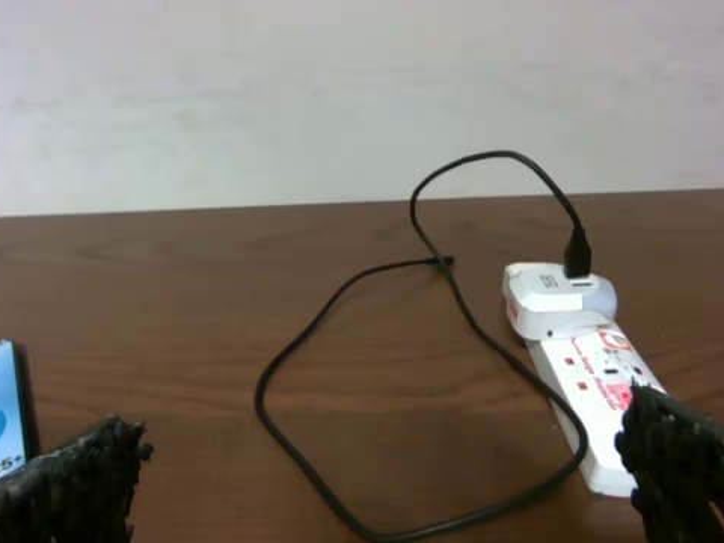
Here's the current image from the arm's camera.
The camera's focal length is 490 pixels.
**Question:** Let me know whether the pale wall at <334, 91> is farther from the camera than 100 centimetres.
(A) Yes (B) No
**Answer:** B

**Question:** Could you figure out which of point <154, 306> and point <184, 216> is farther away?
(A) point <184, 216> (B) point <154, 306>
**Answer:** A

**Question:** If I'm looking through this camera, how far away is the table at <334, 326>?
(A) 64.2 centimetres (B) 40.5 centimetres (C) 161.5 centimetres (D) 101.8 centimetres
**Answer:** B

